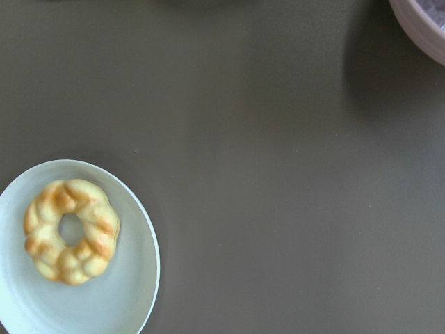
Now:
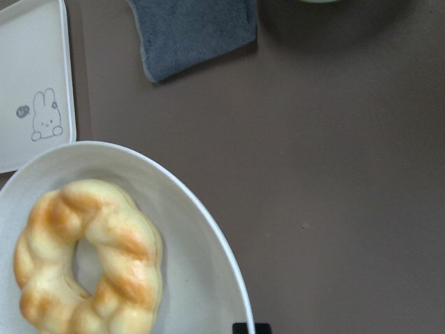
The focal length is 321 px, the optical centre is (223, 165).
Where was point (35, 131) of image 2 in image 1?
out of view
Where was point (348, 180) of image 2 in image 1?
[183, 131]
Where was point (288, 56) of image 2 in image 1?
[163, 14]
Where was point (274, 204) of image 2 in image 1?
[123, 140]
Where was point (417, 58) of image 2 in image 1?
[254, 44]
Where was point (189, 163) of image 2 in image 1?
[59, 90]
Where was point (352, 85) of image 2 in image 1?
[204, 53]
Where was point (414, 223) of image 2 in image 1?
[222, 174]
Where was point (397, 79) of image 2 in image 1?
[237, 57]
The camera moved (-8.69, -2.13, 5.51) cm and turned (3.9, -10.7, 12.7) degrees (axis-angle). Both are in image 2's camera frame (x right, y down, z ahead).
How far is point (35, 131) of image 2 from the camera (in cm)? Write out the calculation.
Same point in image 1: out of view, so can't triangulate
Depth by eye ≈ 41.9 cm
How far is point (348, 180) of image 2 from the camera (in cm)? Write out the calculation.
Same point in image 1: (183, 131)
Lens distortion: small
Without the rotation = (183, 131) rotated by (-3.9, 10.7, -12.7) degrees = (239, 156)
Disparity in x = 239 - 348 = -109 px
Pixels from centre = 239 - 223 = 16 px
Depth = (focal length × move right - pixels from centre × move ahead) / disparity = (321 × (-8.69) - 16 × 5.51) / (-109) = (-2789.49 - 88.16) / (-109) = -2877.65 / (-109) = 26.4 cm
